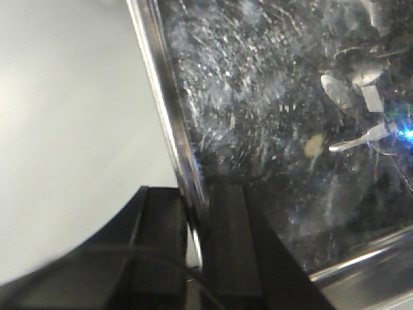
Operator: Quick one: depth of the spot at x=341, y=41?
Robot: around 155 millimetres
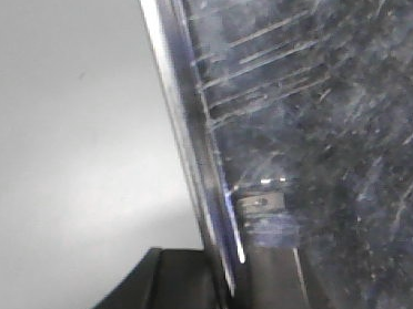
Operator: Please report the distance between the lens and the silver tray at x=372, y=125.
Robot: around 172 millimetres
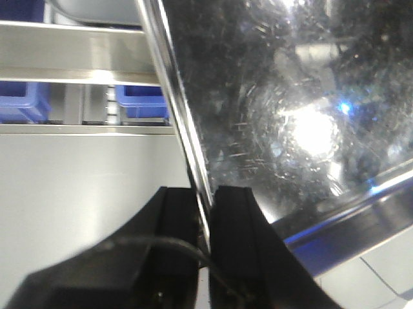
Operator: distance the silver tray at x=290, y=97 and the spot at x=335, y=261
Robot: around 84 millimetres
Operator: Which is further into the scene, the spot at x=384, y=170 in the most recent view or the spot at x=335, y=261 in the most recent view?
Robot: the spot at x=384, y=170 in the most recent view
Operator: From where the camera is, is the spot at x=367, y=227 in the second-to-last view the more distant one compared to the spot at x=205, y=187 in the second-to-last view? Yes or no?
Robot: yes
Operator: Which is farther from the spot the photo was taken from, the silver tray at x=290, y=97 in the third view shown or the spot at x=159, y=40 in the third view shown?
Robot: the silver tray at x=290, y=97 in the third view shown
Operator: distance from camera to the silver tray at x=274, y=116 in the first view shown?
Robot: around 154 millimetres
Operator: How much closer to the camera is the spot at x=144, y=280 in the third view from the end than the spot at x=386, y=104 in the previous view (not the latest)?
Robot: 94 millimetres
